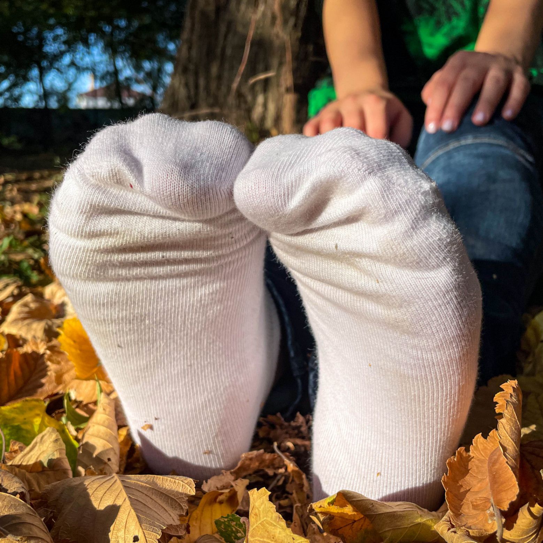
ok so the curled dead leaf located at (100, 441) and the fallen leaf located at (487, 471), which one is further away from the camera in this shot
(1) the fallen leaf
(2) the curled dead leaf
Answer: 2
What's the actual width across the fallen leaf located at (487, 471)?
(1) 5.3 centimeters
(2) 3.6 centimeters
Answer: 2
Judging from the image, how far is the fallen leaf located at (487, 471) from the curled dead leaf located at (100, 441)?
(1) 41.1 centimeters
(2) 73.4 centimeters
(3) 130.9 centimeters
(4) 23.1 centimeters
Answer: 4
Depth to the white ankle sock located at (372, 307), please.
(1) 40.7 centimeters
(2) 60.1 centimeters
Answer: 1
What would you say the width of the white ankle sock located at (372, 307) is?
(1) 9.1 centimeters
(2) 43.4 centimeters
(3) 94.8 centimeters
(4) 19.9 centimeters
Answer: 1
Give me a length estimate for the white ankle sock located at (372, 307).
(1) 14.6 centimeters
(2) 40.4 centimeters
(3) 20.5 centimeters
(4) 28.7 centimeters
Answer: 3
